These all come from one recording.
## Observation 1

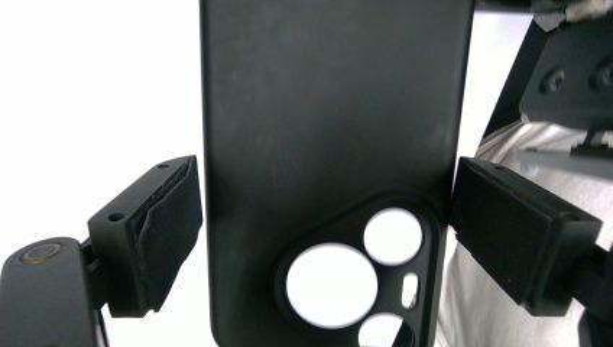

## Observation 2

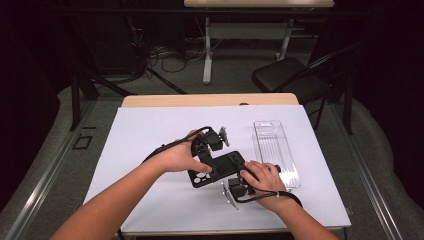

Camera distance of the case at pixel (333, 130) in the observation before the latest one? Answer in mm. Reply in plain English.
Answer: The range from the camera to the case at pixel (333, 130) in the observation before the latest one is 77 mm.
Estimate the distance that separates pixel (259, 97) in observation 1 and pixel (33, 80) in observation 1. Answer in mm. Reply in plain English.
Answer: The vector from pixel (259, 97) in observation 1 to pixel (33, 80) in observation 1 has a length of 175 mm.
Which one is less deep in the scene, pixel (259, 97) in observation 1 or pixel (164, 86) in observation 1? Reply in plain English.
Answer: Looking at pixel (259, 97) in observation 1 and pixel (164, 86) in observation 1, what sits nearer the lens is pixel (259, 97) in observation 1.
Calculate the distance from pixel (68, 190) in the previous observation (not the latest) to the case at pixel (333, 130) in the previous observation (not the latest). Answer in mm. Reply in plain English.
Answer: The direct distance between pixel (68, 190) in the previous observation (not the latest) and the case at pixel (333, 130) in the previous observation (not the latest) works out to 185 mm.
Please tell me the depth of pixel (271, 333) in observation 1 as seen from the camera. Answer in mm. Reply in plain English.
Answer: The camera is separated from pixel (271, 333) in observation 1 by 94 mm.
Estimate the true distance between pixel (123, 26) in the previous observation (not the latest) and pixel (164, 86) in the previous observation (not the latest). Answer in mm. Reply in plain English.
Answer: The direct distance between pixel (123, 26) in the previous observation (not the latest) and pixel (164, 86) in the previous observation (not the latest) works out to 38 mm.
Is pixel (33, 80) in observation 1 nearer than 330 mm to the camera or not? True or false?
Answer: True.
